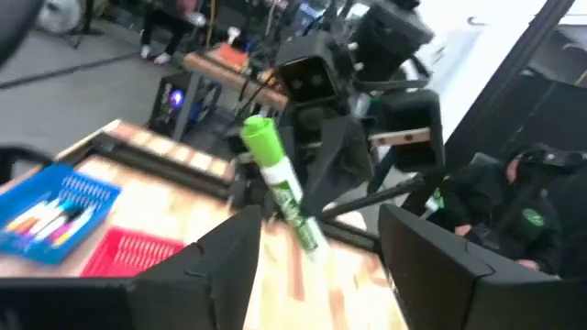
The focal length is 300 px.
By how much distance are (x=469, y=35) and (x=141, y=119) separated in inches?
156.72

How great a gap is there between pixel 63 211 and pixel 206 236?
0.51 meters

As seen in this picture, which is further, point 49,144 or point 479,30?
point 479,30

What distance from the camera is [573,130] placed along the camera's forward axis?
1952 mm

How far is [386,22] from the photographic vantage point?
0.803 ft

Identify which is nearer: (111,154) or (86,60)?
(111,154)

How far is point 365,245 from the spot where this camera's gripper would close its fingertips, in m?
0.71

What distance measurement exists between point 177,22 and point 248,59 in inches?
83.70

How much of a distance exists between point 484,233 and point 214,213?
673 millimetres

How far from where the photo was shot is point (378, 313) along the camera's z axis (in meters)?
0.60

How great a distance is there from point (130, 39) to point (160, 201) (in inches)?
183.79

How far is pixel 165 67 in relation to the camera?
13.921 feet

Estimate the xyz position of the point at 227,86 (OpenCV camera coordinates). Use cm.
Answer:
(-42.1, -50.1, 182.9)

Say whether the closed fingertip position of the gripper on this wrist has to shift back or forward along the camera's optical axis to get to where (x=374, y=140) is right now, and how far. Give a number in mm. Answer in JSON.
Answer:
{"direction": "forward", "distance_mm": 119}

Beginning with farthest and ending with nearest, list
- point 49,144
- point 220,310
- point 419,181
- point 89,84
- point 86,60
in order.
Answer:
1. point 86,60
2. point 89,84
3. point 49,144
4. point 419,181
5. point 220,310

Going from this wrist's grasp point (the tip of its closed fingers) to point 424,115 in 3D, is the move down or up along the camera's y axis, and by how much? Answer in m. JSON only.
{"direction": "up", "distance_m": 0.055}

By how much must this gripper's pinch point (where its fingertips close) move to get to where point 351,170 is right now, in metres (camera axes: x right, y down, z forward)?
(0.033, -0.017, 0.117)

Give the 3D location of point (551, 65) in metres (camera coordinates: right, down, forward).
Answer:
(3.729, -1.491, 4.276)

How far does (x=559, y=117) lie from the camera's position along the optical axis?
207.3cm

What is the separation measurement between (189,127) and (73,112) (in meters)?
0.92

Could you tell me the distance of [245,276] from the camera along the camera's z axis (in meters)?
0.08

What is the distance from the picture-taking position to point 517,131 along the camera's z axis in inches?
93.96

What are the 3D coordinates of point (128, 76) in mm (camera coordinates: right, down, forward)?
(-1930, -1060, 3417)

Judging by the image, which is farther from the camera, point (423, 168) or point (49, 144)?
point (49, 144)

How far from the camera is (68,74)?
9.315 feet

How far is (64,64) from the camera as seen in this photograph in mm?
2992

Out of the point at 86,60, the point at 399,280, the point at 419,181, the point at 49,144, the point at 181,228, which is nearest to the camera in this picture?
the point at 399,280
